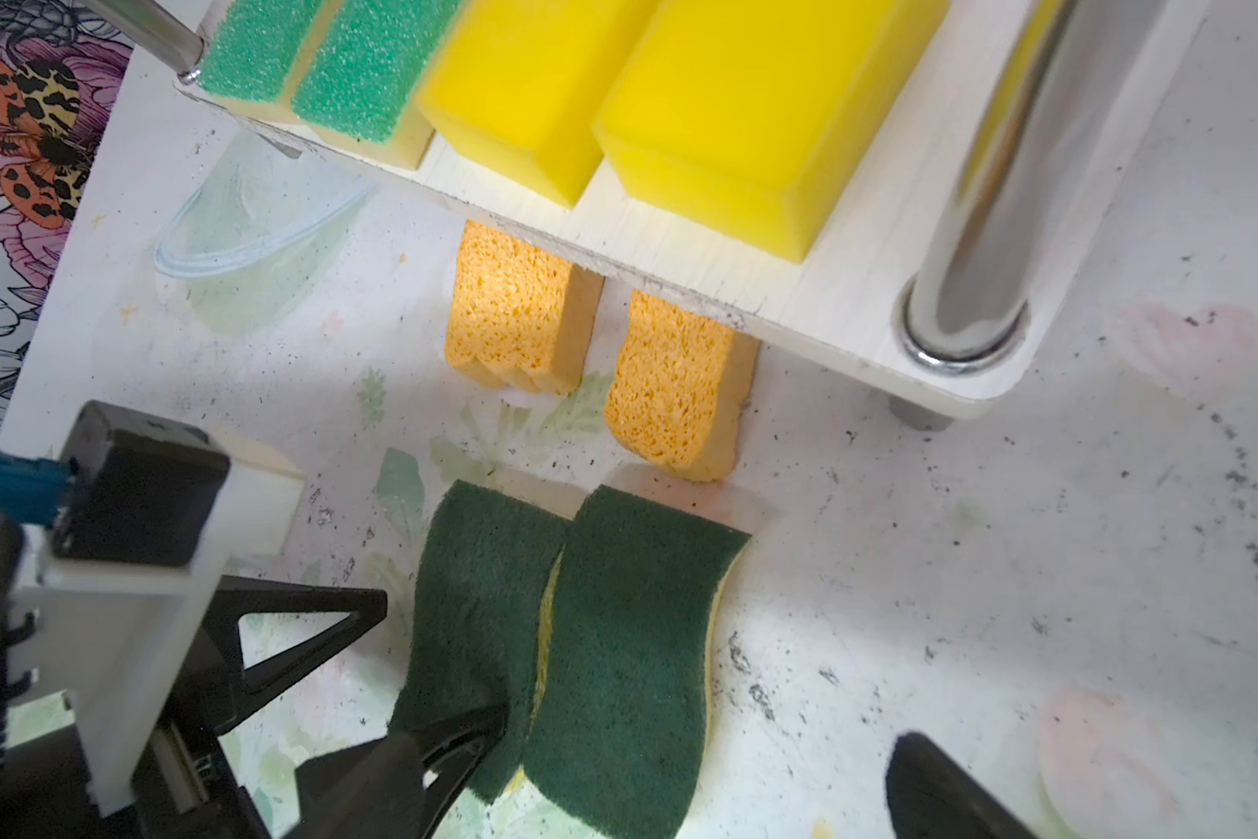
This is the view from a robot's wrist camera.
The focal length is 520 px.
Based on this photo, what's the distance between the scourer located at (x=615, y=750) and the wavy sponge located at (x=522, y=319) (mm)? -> Close to 170mm.
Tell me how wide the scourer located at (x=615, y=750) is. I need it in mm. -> 65mm
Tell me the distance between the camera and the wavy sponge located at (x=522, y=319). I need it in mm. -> Estimated at 233mm.
